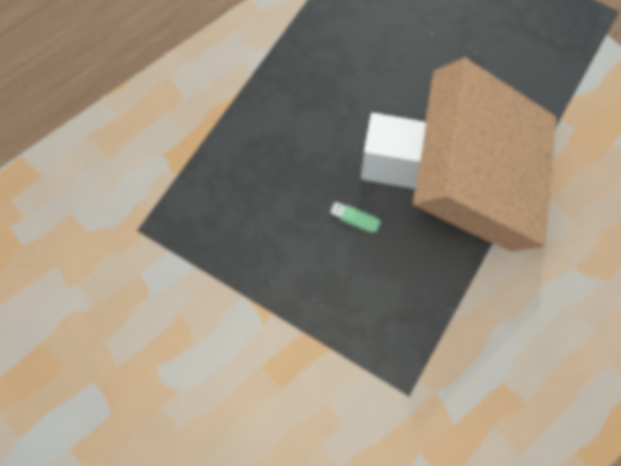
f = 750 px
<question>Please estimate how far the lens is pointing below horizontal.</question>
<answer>72°</answer>
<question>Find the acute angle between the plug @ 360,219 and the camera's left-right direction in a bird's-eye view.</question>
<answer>24°</answer>
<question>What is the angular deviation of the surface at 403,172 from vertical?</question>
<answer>0°</answer>
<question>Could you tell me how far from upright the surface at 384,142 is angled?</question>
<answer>89°</answer>
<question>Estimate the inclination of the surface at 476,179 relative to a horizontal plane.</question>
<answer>37°</answer>
